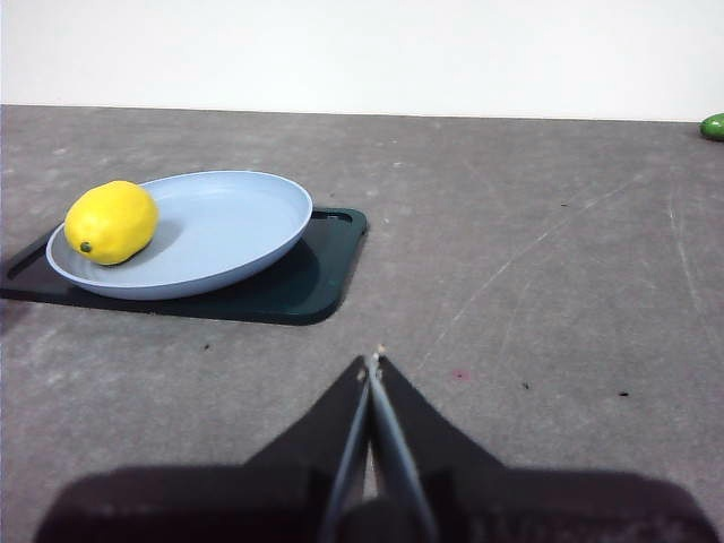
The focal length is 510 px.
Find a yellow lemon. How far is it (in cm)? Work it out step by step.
Pixel: (111, 221)
Endpoints: (75, 250), (149, 194)
Size in the image = sqrt((149 - 75)**2 + (250 - 194)**2) = 93 px
Real size ~ 6.8 cm
Distance = focal length * real size / size in the image = 510 * 6.8 / 93 = 37.3 cm
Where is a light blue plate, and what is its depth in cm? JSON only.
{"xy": [233, 225], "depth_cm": 43.7}
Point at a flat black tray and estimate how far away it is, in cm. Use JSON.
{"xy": [312, 273], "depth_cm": 38.2}
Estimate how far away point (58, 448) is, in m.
0.260
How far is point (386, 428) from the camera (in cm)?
10.0
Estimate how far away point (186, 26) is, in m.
0.731
